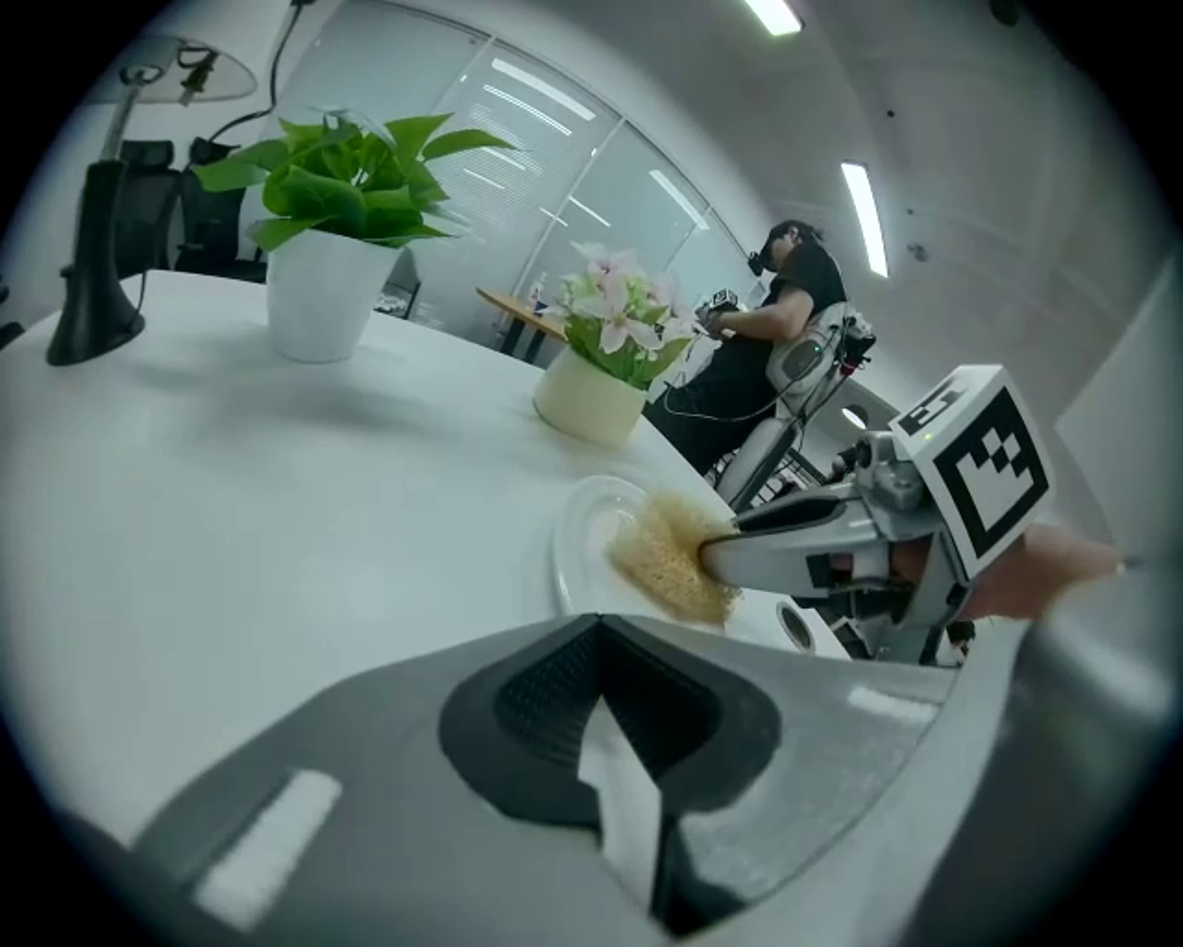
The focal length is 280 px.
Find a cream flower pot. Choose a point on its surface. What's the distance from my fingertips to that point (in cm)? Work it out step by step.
Where the fingertips would meet: pixel (612, 603), depth ≈ 11.0 cm
Cream flower pot: pixel (585, 402), depth ≈ 27.7 cm
Ahead = object depth - fingertip depth = 27.7 - 11.0 = 16.7 cm
Right of the fingertips ≈ -1.6 cm
Down from the fingertips ≈ -12.7 cm
Distance = √(ahead² + right² + down²) = √(16.7² + (-1.6)² + (-12.7)²) = 21.0 cm
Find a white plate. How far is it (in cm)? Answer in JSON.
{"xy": [601, 504], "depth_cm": 21.1}
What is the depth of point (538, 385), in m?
0.304
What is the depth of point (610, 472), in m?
0.279
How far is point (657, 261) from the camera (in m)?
2.059
